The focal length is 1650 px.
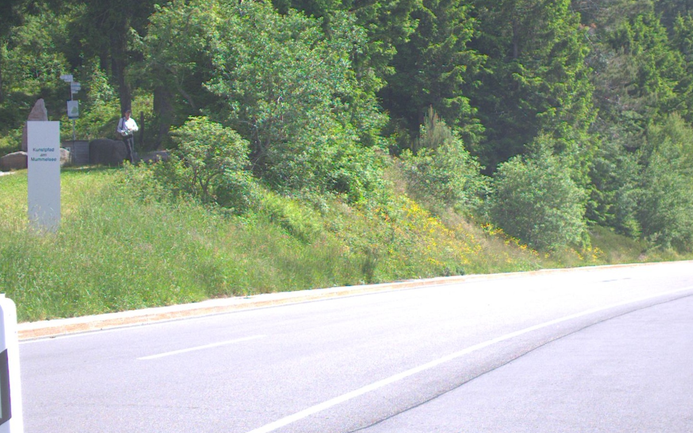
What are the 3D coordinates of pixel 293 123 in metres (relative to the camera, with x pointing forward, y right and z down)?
(47.35, -1.52, -2.64)

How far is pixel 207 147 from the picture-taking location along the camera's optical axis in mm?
42727

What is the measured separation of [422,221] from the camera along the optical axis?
57.2 metres

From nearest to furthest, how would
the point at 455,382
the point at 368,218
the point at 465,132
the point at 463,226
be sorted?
the point at 455,382 → the point at 368,218 → the point at 463,226 → the point at 465,132

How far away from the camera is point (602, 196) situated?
77.8 metres

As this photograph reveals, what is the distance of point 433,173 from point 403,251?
12.5 metres

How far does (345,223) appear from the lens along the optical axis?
50.1 metres

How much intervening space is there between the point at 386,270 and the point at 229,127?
684 cm

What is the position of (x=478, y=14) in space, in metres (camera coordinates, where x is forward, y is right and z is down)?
(74.66, 5.96, -9.05)

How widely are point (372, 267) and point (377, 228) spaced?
482 cm

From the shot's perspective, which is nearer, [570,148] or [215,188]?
[215,188]

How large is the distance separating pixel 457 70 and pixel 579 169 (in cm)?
962

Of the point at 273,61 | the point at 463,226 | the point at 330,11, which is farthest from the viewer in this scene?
the point at 463,226

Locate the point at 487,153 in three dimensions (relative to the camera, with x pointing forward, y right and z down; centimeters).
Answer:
(7465, 637, -281)

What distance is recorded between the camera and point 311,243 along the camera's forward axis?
44.6 metres

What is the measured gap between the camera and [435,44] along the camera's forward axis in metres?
75.3

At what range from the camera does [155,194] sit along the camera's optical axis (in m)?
41.9

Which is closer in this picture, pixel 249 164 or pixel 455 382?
pixel 455 382

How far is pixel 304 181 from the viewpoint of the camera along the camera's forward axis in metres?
51.0

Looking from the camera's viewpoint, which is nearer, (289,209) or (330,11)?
(289,209)

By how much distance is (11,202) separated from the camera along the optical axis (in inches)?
1503

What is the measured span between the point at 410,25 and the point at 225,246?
31519 millimetres

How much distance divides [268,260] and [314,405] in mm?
26924
